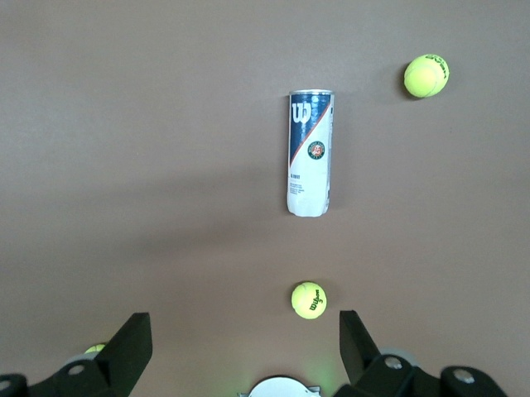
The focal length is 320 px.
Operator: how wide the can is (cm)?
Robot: 6.9 centimetres
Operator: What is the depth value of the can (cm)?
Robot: 50.4 centimetres
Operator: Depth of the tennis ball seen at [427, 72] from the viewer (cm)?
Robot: 50.8 centimetres
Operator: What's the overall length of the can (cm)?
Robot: 20.9 centimetres
